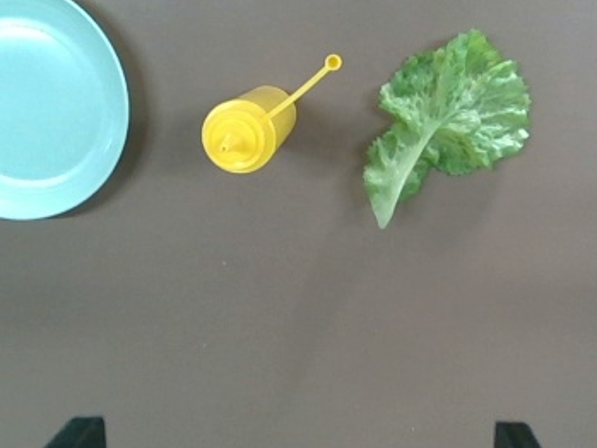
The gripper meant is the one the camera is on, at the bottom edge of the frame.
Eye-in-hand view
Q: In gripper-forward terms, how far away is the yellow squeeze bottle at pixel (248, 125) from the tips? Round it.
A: about 26 centimeters
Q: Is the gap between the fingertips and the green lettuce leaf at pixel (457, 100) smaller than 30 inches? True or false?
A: true
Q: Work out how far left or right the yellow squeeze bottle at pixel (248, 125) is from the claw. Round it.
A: left: 5 centimeters
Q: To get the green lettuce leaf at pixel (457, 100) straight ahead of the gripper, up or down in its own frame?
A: up
